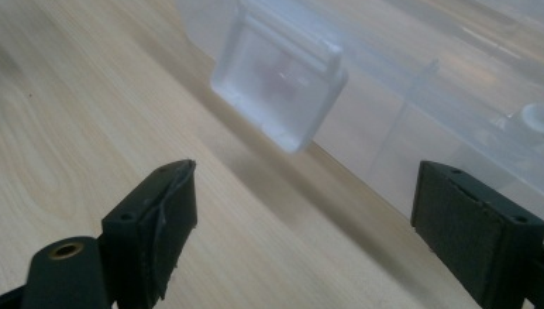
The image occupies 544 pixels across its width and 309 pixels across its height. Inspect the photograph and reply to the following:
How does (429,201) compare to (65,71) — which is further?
(65,71)

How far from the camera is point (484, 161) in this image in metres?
0.097

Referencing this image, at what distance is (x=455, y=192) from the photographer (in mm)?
80

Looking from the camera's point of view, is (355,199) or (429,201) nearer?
(429,201)

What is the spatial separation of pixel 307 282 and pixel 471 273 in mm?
112

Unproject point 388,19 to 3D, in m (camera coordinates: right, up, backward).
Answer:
(0.104, 0.121, -0.271)

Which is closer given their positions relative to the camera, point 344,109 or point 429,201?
point 429,201

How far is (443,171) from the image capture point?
0.288 feet

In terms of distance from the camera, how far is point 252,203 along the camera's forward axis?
0.644 ft

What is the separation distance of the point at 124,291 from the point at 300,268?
0.408ft

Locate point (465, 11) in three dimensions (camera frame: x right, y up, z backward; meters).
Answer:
(0.174, 0.128, -0.272)

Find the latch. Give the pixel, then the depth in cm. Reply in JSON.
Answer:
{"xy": [281, 86], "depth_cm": 15.4}

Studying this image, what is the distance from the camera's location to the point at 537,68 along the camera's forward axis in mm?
239

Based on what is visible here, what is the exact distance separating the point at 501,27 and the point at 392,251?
0.741 feet

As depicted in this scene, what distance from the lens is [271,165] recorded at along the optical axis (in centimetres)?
20.9

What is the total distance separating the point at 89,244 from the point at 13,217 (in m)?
0.187

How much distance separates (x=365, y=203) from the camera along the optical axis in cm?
19.3

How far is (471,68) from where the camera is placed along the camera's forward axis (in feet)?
0.792

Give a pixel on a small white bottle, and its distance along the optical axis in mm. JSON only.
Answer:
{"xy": [541, 117], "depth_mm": 128}
